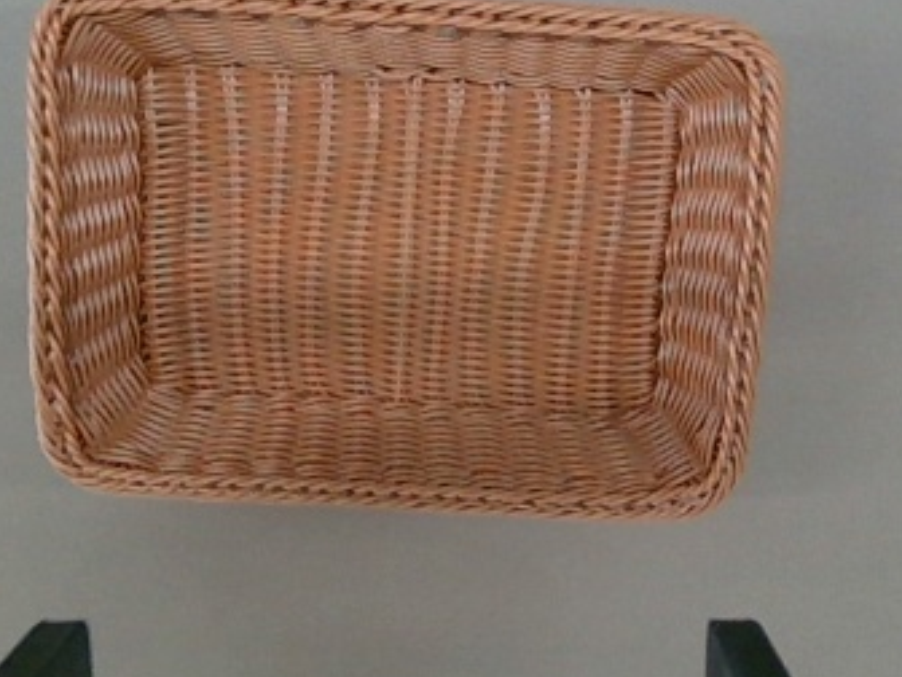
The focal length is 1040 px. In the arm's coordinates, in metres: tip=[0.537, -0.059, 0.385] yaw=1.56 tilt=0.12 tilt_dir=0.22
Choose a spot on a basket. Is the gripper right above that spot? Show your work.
Basket: pixel (395, 251)
Going straight down, the gripper lands at: (427, 221)
Gap right in the image ≈ -0.017 m
Gap up in the image ≈ -0.015 m
Image right, in the arm's axes = (cos(yaw), sin(yaw)) = (cos(1.56), sin(1.56)) = (0.011, 1.000)
Image up, in the arm's axes = (-sin(yaw), cos(yaw)) = (-1.000, 0.011)
Move = gap right × image right + gap up × image up = -0.017 × (0.011, 1.000) + (-0.015) × (-1.000, 0.011) = (0.015, -0.017) m
Goal = tip + move = (0.537, -0.059) + (0.015, -0.017) = (0.552, -0.076) m
Length of the move = √(0.015² + (-0.017)²) = 0.023 m
Lined up (within 0.02 m)? 0.023 ≥ 0.02, so no
